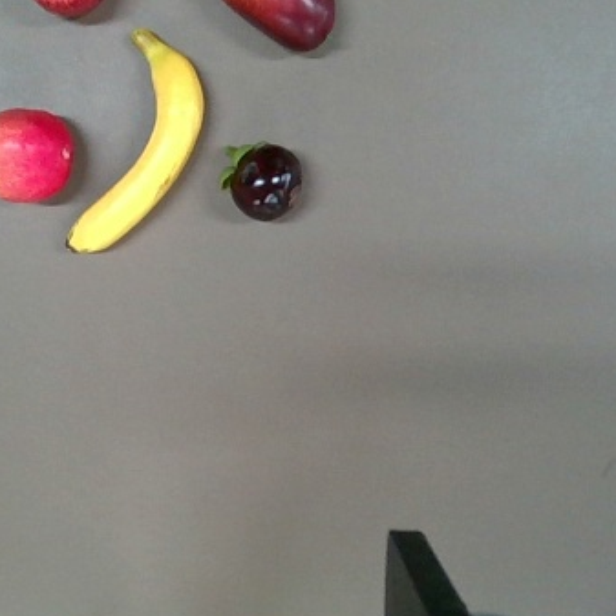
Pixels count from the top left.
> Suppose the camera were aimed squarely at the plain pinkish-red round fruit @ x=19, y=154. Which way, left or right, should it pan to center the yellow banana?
Right
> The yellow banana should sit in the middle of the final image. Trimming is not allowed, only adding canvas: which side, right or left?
Left
